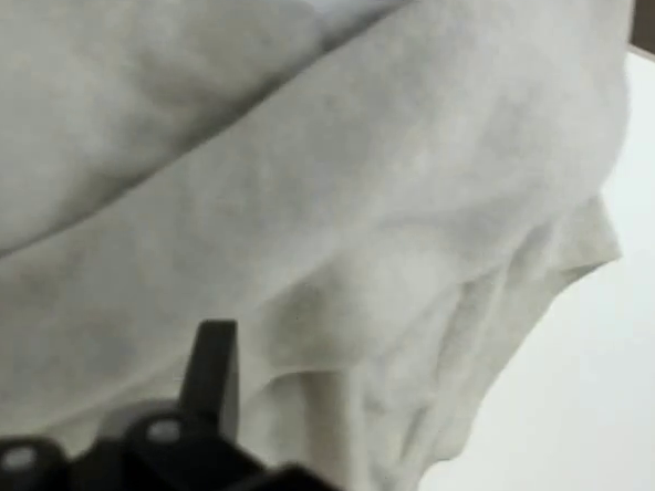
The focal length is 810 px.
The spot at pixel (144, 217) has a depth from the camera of 0.237 m.
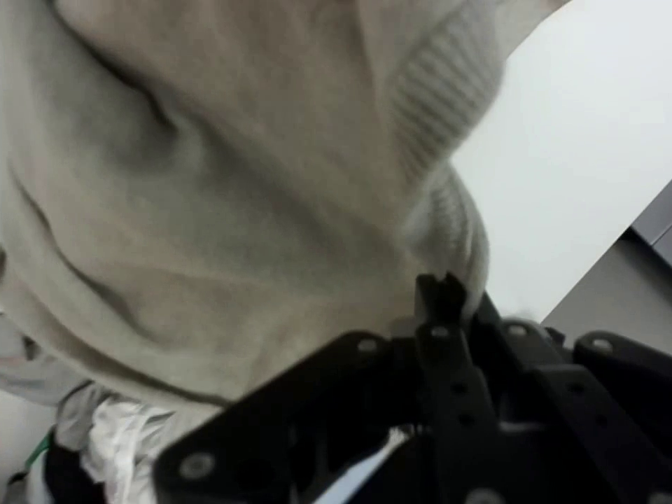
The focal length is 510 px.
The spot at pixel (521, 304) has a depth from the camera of 0.619 m.
